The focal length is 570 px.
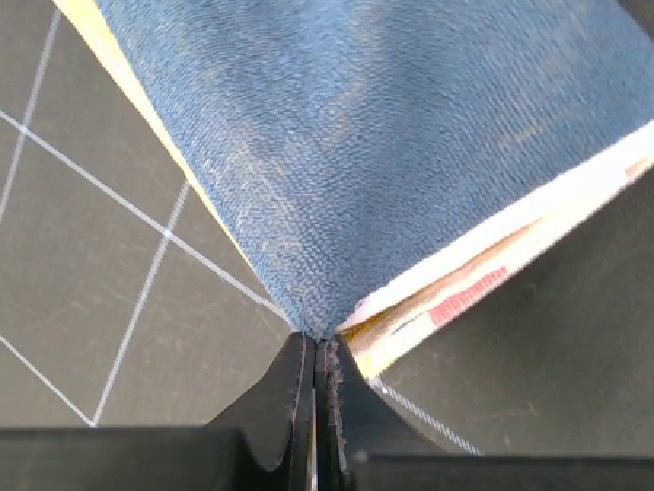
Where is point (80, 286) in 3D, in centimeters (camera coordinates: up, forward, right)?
(-2.0, 27.2, -11.8)

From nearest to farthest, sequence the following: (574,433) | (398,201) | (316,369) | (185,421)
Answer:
1. (316,369)
2. (398,201)
3. (574,433)
4. (185,421)

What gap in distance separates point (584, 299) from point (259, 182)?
10.4 cm

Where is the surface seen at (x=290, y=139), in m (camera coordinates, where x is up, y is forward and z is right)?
(0.027, 0.145, -0.009)

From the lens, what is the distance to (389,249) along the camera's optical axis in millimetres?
137

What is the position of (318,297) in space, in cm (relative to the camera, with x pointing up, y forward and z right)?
(-1.3, 13.6, -0.2)

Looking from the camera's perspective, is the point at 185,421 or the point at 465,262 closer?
the point at 465,262

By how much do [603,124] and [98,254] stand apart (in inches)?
8.55

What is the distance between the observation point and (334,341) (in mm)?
136

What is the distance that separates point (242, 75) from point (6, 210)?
204 mm

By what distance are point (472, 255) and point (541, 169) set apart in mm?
25

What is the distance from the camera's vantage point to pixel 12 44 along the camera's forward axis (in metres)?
0.28

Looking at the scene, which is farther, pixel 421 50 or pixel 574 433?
pixel 574 433

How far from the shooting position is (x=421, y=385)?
0.645ft

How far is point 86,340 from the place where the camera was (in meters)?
0.27

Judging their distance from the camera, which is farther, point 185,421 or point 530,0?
point 185,421

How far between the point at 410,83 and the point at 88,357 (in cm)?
20.9

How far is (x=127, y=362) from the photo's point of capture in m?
0.26

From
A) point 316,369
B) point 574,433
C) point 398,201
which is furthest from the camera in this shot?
point 574,433

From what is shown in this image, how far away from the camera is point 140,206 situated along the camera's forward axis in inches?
9.91

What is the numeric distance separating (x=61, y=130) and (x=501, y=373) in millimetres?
225

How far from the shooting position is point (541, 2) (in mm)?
147

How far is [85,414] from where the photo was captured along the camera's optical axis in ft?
0.90
